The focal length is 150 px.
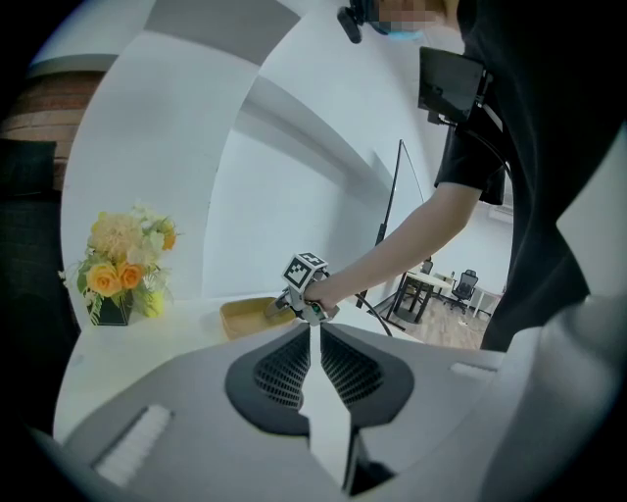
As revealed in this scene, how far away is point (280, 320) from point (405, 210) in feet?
3.70

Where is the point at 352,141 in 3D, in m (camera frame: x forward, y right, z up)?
(0.641, 0.195, 0.553)

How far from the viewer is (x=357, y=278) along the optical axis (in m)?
0.29

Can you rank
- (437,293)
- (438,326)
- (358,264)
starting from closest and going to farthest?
1. (358,264)
2. (438,326)
3. (437,293)

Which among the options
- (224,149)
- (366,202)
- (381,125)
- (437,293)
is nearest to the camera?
(224,149)

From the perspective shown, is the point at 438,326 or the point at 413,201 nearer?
the point at 413,201

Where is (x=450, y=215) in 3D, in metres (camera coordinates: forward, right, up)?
(0.212, 0.251, 0.065)

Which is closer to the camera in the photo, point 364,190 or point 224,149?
point 224,149

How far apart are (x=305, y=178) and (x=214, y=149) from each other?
48.3 cm

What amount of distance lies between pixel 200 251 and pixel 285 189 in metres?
0.46

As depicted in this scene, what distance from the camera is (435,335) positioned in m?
1.61

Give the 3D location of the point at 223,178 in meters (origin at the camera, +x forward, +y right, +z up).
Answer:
(0.466, -0.333, 0.264)

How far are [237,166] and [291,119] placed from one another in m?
0.32

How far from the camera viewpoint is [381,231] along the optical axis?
0.80 m

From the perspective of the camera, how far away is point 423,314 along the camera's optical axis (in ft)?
7.23

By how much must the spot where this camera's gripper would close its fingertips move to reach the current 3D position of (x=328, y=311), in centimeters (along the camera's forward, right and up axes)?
(20.5, 2.5, -8.3)

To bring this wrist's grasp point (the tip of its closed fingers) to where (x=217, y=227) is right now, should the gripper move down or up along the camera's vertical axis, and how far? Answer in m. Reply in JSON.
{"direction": "up", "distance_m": 0.138}

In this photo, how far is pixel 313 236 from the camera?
848mm

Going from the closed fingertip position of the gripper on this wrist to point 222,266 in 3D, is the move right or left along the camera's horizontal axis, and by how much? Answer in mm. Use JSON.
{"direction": "left", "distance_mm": 382}

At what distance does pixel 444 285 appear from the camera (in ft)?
5.89

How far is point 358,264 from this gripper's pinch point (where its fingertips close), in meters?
0.21

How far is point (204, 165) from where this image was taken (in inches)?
11.10

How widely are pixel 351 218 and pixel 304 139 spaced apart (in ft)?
2.03

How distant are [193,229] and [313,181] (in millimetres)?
621

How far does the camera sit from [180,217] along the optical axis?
28.0cm

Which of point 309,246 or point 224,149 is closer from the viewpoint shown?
point 224,149

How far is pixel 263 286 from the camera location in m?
0.71
